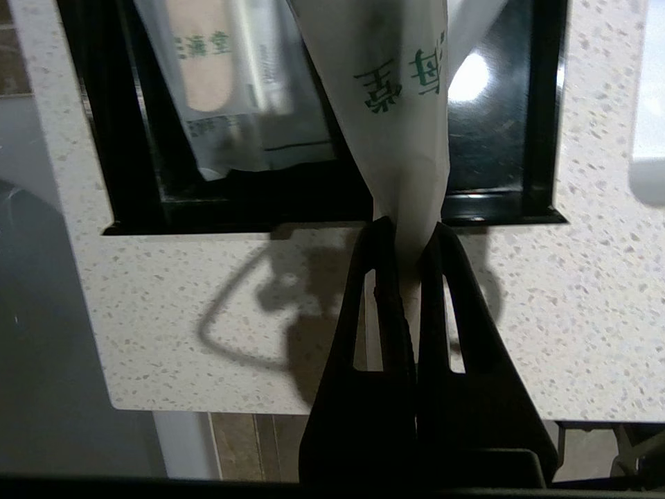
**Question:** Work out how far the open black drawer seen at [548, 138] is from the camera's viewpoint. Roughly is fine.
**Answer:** Roughly 177 mm.

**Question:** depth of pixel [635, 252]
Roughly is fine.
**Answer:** The depth is 222 mm.

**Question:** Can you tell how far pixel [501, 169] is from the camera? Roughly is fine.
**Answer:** Close to 215 mm.

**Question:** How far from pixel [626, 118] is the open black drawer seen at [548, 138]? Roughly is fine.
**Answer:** ~63 mm

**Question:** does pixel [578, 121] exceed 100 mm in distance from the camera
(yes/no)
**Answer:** Yes.

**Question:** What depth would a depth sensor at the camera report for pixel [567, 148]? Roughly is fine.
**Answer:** Its depth is about 215 mm.

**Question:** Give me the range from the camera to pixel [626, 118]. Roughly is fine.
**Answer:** Around 206 mm.

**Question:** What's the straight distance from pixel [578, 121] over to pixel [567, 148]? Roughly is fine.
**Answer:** approx 13 mm

